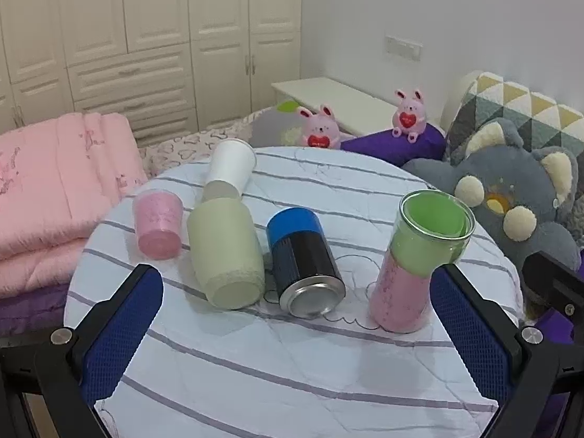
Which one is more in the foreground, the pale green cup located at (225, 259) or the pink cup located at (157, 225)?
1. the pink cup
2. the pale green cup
2.
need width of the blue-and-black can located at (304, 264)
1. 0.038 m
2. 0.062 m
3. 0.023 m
2.
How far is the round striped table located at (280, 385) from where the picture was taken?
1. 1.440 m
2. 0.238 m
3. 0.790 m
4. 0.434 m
2.
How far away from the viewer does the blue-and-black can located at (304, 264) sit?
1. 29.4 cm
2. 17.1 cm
1.
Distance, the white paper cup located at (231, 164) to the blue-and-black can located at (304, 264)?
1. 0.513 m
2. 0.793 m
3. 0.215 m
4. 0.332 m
3.
